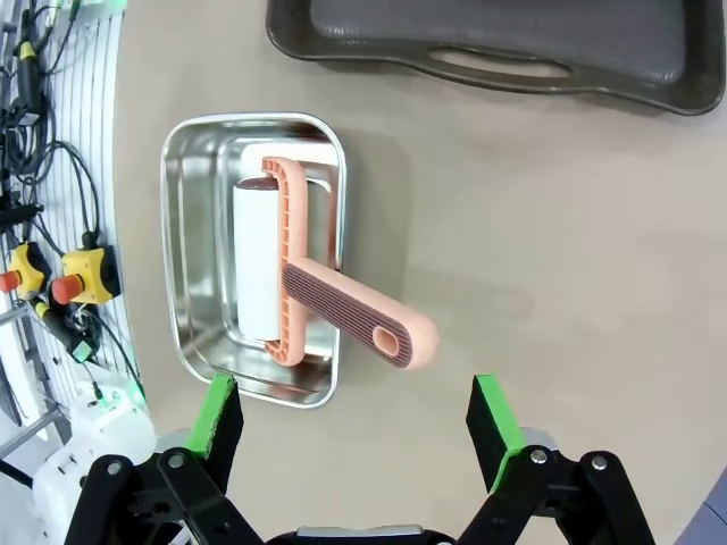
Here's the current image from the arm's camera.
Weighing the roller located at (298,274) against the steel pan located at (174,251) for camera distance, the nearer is the roller.
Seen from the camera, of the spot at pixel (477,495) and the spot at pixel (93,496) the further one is the spot at pixel (477,495).
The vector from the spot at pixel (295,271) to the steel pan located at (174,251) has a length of 10.0 cm.
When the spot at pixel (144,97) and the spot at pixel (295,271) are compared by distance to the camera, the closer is the spot at pixel (295,271).
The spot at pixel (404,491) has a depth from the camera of 33.1 cm.
